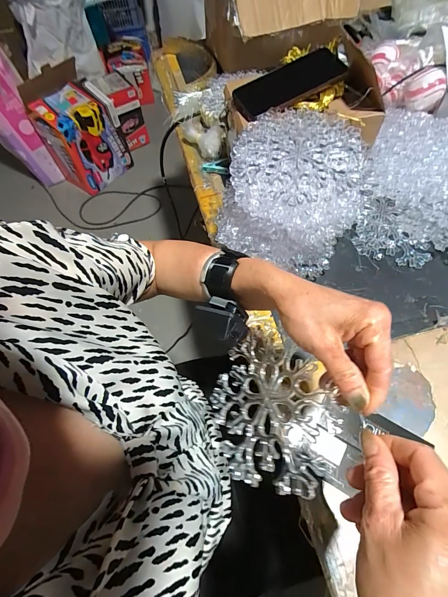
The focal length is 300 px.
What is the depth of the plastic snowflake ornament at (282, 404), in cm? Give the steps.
Opposite edges: (256, 329), (256, 486)
Physical size ≈ 15.7 cm
Size in the image = 486 − 329 = 157 px
Distance from the camera = focal length × physical size ÷ size in the image = 300 × 15.7 ÷ 157 = 30.0 cm
